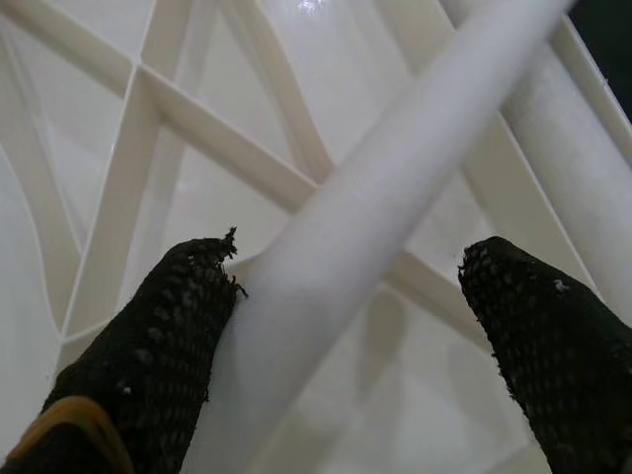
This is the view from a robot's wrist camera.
The direct distance between the surface at [15, 313] and the loose table leg at [365, 227] works out to 5.2 in.
The loose table leg at [365, 227] is at a depth of 3.7 in.
As far as I can tell, the surface at [401, 26] is 7.3 in from the camera.
